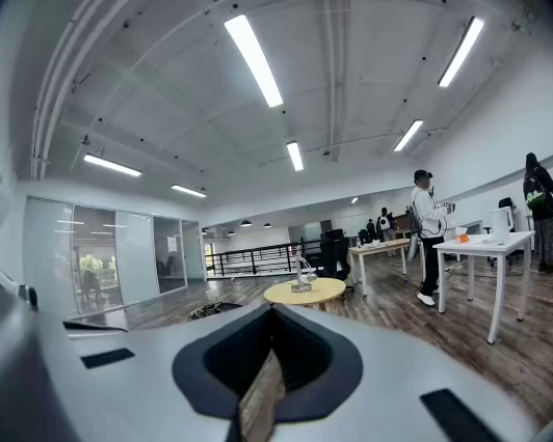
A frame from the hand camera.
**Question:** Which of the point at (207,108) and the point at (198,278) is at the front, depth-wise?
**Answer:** point at (207,108)

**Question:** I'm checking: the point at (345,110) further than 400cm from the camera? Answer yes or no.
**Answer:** no

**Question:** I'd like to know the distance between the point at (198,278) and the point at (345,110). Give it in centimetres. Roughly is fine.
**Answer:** 675

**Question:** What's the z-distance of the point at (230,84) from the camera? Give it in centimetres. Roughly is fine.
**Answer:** 216

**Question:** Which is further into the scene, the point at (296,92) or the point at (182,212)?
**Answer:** point at (182,212)

